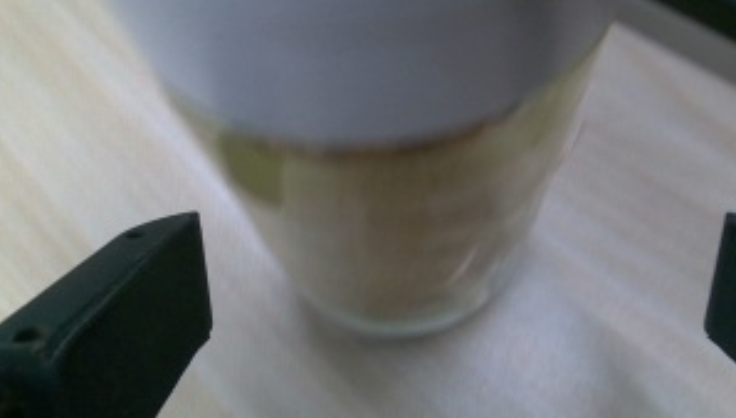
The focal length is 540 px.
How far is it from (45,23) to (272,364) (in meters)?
0.13

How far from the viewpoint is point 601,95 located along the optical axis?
0.14m

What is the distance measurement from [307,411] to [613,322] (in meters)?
0.07

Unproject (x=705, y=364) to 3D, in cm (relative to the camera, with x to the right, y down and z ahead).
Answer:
(7.0, 3.2, 10.6)

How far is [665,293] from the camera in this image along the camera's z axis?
0.373ft

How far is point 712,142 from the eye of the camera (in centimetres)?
13.0

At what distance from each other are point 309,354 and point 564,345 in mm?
54

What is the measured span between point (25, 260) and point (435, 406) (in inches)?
3.97

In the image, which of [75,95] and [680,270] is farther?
[75,95]

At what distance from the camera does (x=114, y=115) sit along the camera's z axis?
15.1 centimetres

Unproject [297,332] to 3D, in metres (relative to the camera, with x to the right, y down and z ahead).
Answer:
(-0.015, 0.027, 0.118)

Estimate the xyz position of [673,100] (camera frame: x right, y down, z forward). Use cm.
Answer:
(8.1, -2.9, 13.6)

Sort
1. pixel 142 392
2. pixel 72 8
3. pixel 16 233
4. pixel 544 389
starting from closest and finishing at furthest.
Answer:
pixel 142 392 < pixel 544 389 < pixel 16 233 < pixel 72 8

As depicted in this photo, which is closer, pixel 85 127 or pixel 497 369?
pixel 497 369

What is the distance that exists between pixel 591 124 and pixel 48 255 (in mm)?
137

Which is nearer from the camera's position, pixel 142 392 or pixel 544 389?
pixel 142 392

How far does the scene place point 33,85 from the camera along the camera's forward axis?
0.16 m

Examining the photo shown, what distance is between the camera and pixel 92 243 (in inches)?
5.23

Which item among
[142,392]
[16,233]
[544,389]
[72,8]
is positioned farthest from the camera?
[72,8]

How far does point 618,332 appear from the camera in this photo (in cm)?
11.1

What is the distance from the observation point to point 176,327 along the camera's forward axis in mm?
77

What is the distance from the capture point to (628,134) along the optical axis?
0.13 meters
